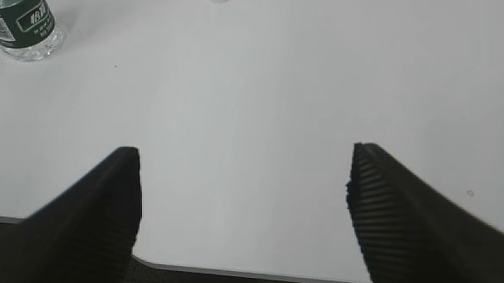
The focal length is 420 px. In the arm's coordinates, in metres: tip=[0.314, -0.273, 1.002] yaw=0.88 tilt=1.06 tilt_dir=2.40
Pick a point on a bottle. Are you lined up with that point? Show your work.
Bottle: pixel (15, 2)
Going straight down, the gripper lands: below the picture
Offset right in the picture ≈ -0.191 m
Offset up in the picture ≈ 0.240 m
Picture right, in the arm's axes = (cos(yaw), sin(yaw)) = (cos(0.88), sin(0.88)) = (0.637, 0.771)
Picture up, in the arm's axes = (-sin(yaw), cos(yaw)) = (-0.771, 0.637)
Move = offset right × picture right + offset up × picture up = -0.191 × (0.637, 0.771) + 0.240 × (-0.771, 0.637) = (-0.307, 0.006) m
New position = tip + move = (0.314, -0.273) + (-0.307, 0.006) = (0.007, -0.267) m
Length of the move = √((-0.307)² + 0.006²) = 0.307 m
Lined up (within 0.02 m)? 0.307 ≥ 0.02, so no
